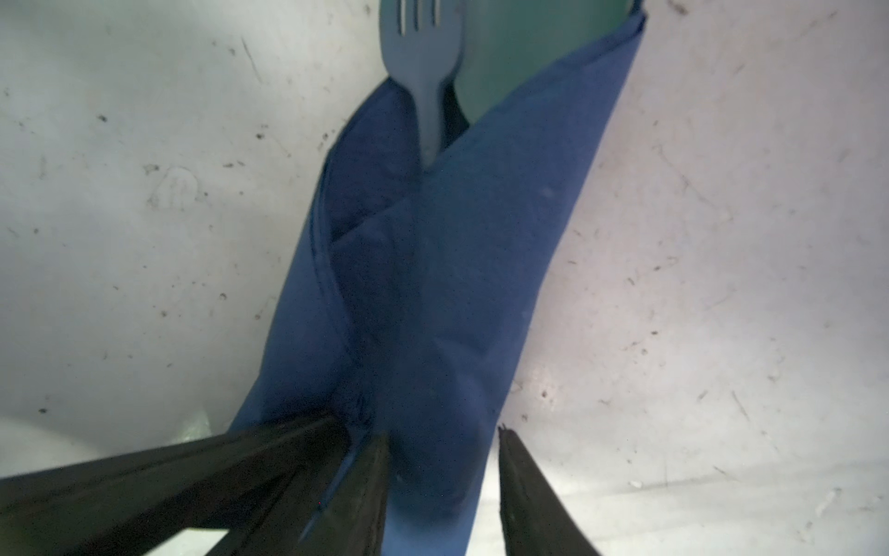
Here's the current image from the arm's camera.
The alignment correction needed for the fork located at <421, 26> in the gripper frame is 0.003 m left and 0.104 m up.
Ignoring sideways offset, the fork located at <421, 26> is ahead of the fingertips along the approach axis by 0.039 m.
